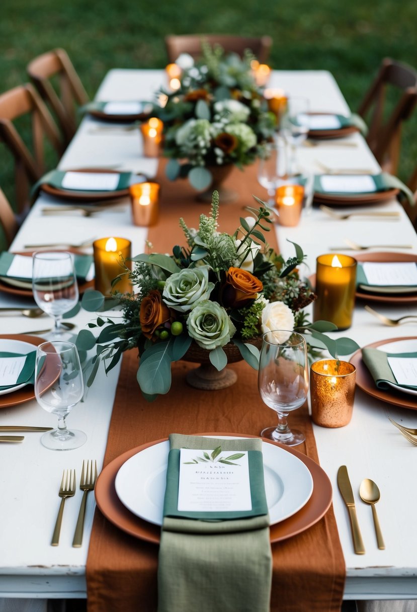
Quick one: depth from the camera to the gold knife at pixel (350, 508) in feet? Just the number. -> 5.1
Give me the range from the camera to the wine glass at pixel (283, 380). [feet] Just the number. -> 5.4
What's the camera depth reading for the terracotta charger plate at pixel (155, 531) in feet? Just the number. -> 4.9
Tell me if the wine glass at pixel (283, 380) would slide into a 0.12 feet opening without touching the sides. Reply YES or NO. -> NO.
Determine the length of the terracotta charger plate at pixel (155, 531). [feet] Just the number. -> 1.1
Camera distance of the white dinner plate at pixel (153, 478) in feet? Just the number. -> 5.2
